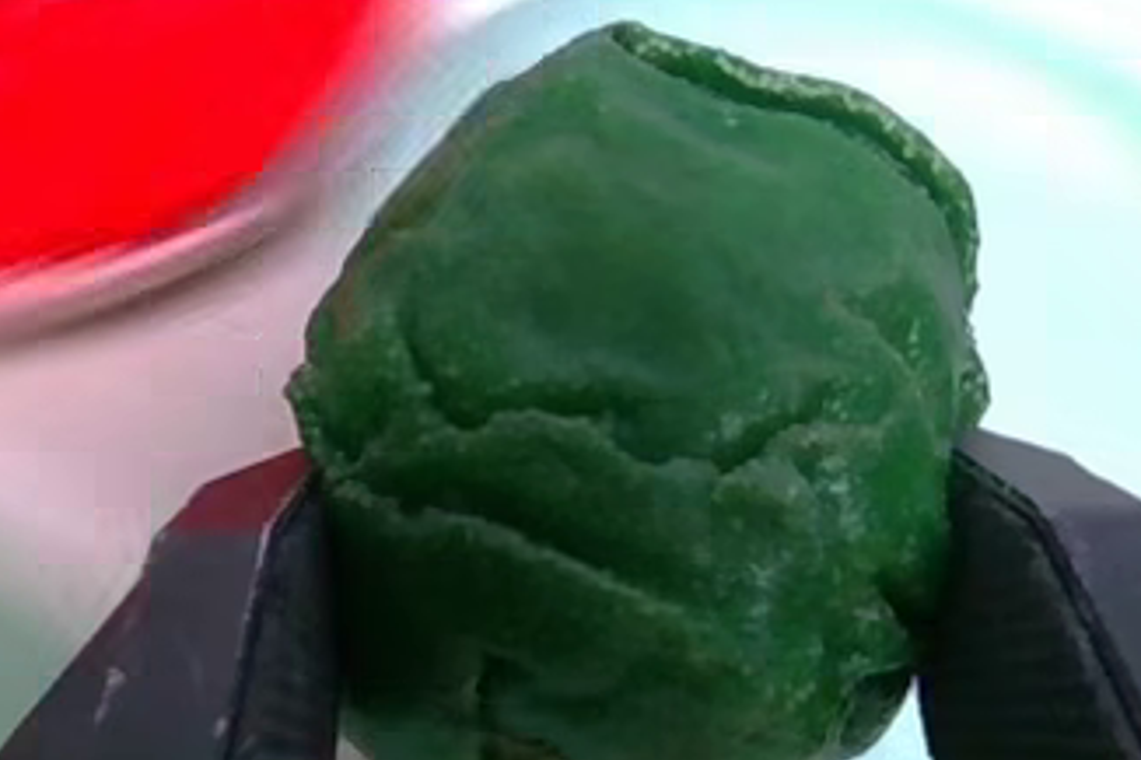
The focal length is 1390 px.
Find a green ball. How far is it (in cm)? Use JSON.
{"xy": [638, 387], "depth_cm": 7.7}
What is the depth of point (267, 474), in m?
0.087
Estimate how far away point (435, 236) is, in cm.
8.6
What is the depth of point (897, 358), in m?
0.082
